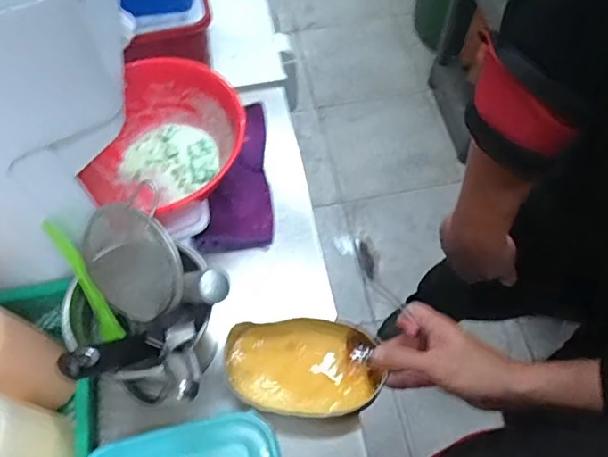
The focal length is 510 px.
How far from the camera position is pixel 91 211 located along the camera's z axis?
1.541 feet

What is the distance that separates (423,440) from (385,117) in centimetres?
100.6

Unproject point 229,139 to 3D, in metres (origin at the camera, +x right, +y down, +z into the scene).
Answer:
(-0.086, -0.102, 0.592)

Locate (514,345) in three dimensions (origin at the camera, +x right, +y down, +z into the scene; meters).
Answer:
(0.603, 0.335, 1.471)

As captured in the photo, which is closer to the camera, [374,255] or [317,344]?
[317,344]

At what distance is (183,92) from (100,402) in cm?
36.1

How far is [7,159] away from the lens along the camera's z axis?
38.5 cm

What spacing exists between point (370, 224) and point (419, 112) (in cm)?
46.0

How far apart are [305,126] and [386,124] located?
10.65 inches

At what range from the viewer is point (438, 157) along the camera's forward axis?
1.68 meters

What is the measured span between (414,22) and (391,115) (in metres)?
0.37

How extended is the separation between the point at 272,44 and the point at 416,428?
971 mm

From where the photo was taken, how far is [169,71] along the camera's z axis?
1.939 feet

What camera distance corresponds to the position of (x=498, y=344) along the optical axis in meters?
1.48

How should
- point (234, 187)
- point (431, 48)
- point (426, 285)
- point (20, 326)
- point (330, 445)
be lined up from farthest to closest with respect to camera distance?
point (431, 48)
point (426, 285)
point (234, 187)
point (330, 445)
point (20, 326)

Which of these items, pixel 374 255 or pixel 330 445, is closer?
pixel 330 445

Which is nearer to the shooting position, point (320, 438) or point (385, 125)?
point (320, 438)

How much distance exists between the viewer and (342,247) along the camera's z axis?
5.101ft

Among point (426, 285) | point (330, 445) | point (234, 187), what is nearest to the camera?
point (330, 445)

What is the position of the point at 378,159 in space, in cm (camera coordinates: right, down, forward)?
(24.1, -22.3, 166.3)

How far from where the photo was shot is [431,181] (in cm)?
164.3

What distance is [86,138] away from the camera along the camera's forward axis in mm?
403

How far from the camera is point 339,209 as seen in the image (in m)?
1.61
